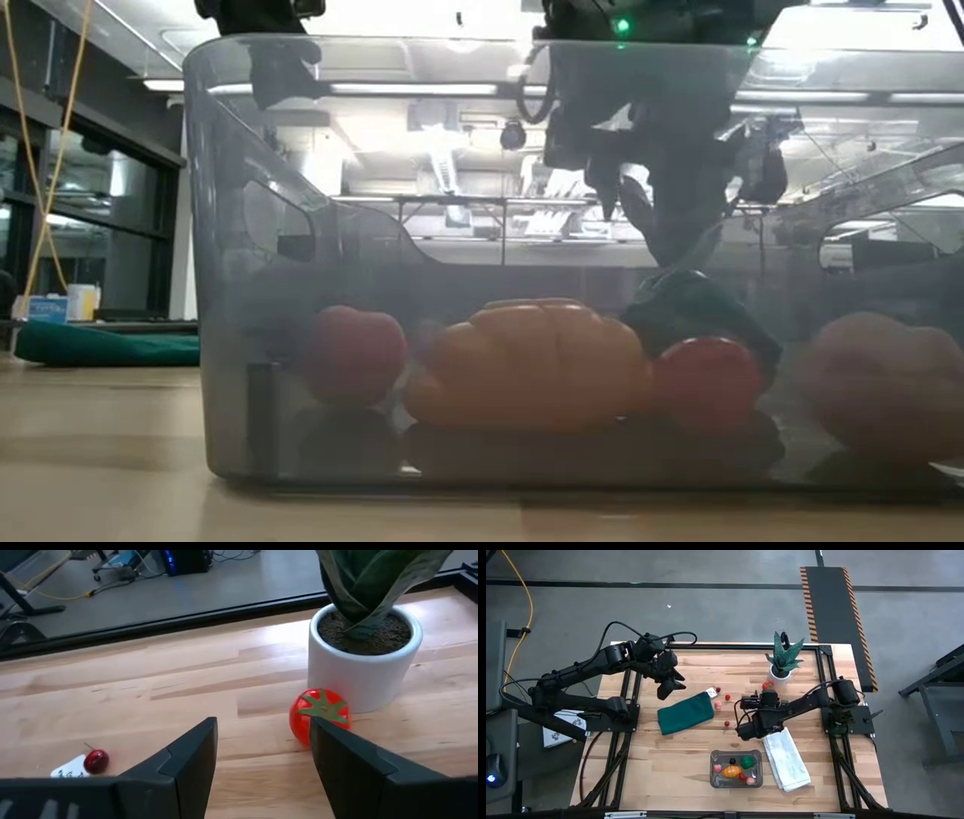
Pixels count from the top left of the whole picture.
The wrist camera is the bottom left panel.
**Question:** How far off are the gripper fingertips from the white plant pot at (363, 662), in centimeters? Use a full sentence.
**Answer:** Measured from the fingertips, the white plant pot at (363, 662) is 12.9 centimeters away.

